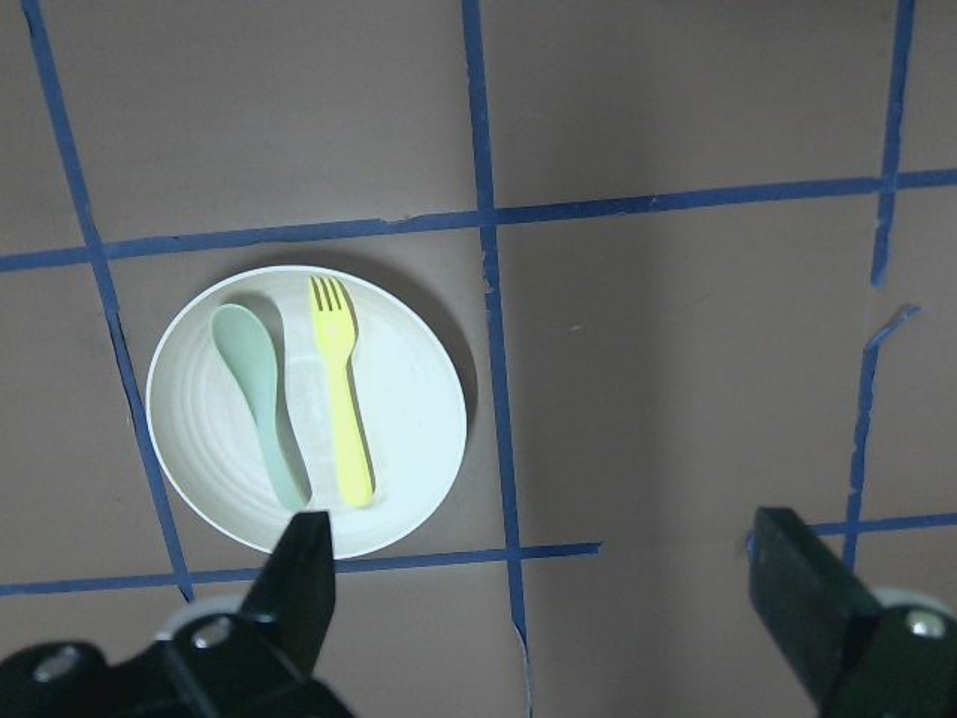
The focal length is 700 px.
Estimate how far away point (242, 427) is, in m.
0.46
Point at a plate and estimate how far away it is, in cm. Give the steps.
Position in the image: (420, 406)
Edge pixels: (145, 397), (466, 423)
Span in pixels = sqrt((466 - 145)^2 + (423 - 397)^2) = 322 px
Actual span: about 20.0 cm
Distance from the camera = focal length * actual span / span in pixels = 700 * 20.0 / 322 = 43.5 cm
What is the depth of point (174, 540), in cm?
48.9
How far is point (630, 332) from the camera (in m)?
0.44
